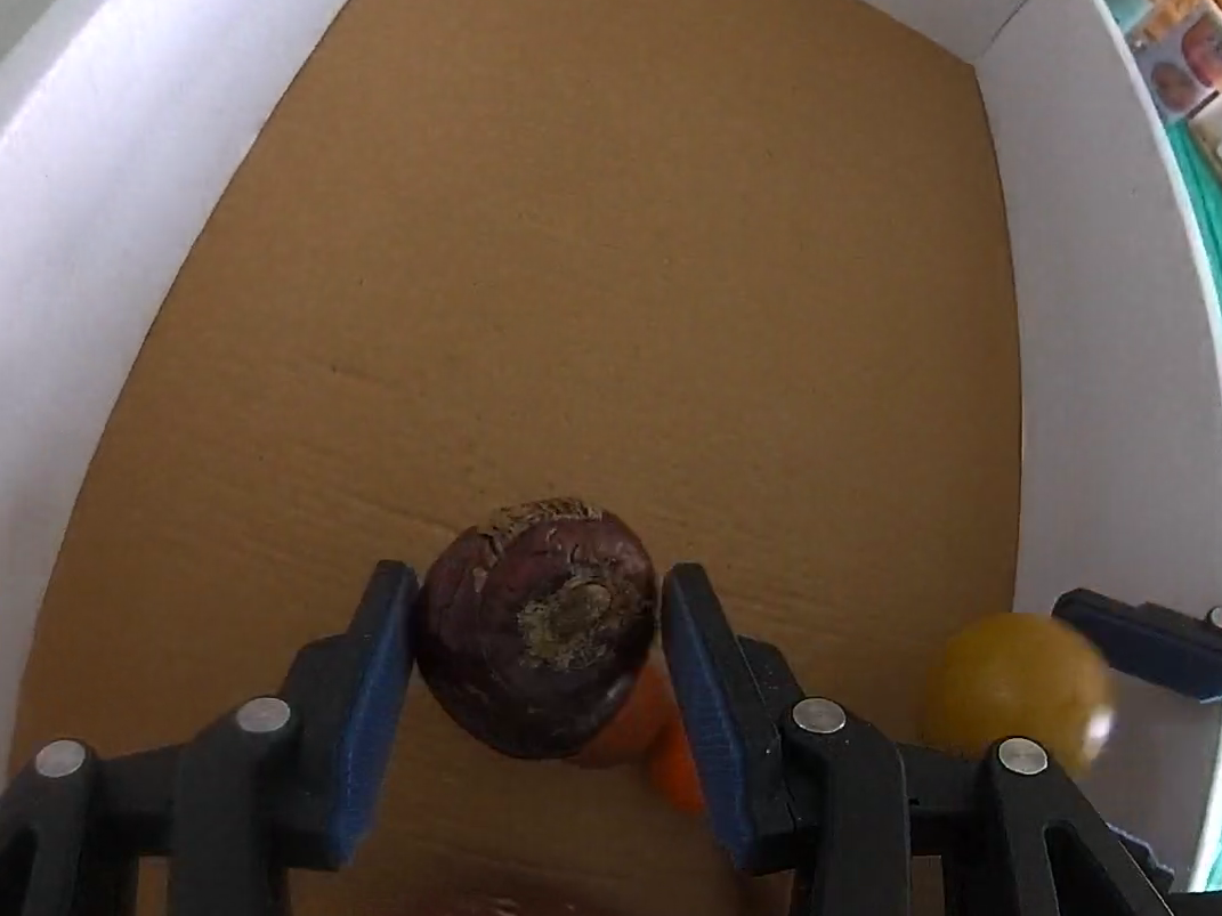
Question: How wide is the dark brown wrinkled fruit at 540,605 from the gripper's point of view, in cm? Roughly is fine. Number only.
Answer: 4

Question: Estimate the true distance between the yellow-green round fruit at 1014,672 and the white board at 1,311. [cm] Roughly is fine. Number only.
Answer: 21

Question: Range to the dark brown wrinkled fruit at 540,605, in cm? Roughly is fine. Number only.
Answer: 10

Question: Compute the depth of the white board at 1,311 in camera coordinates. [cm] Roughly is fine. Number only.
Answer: 10

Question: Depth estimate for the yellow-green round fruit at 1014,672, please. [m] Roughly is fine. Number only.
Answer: 0.11

